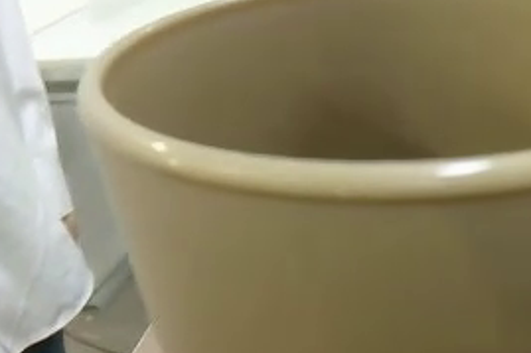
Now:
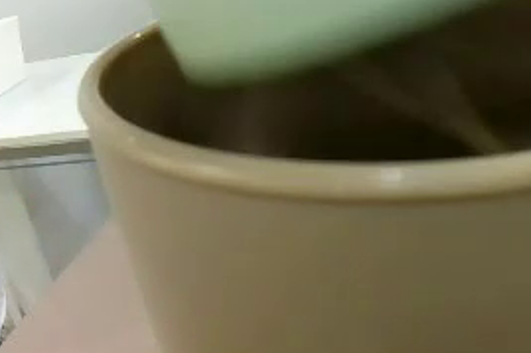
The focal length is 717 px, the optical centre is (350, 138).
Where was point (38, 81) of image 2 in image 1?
[99, 11]
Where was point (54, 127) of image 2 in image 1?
hidden
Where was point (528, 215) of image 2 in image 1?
on the gripper
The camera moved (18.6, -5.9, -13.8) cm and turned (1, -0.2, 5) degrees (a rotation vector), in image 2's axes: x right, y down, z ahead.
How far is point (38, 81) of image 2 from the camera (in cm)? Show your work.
Same point in image 1: (99, 11)
Lens distortion: too large to triangulate
Depth by eye ~ 142.6 cm
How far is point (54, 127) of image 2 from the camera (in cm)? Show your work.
Same point in image 1: hidden, so can't triangulate
Depth by eye ~ 109.9 cm
